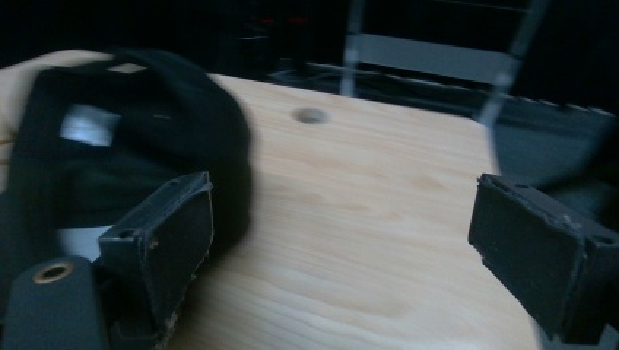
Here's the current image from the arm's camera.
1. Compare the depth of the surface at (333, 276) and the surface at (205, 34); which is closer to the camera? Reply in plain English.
Going with the surface at (333, 276).
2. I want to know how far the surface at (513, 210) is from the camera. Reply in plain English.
About 0.08 m.
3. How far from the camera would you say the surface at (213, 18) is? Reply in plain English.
Close to 1.51 m.
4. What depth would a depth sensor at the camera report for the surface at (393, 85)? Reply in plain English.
It's roughly 2.07 m from the lens.
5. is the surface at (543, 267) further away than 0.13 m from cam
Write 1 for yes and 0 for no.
0
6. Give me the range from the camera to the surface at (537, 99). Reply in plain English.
1.90 m, roughly.
